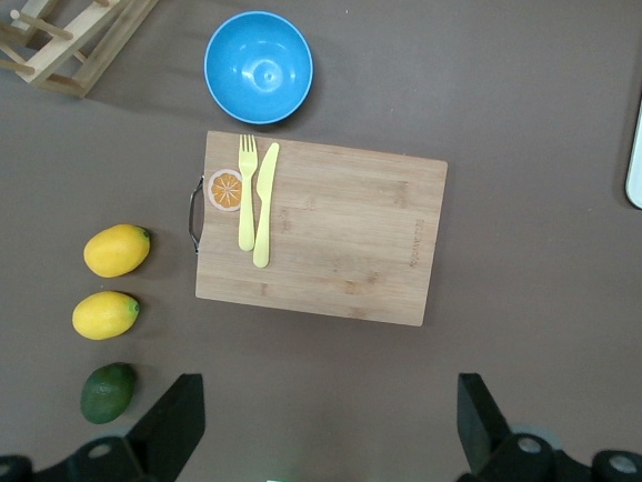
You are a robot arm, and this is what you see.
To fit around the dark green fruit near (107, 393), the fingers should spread 64 mm.
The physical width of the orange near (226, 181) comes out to 46 mm.
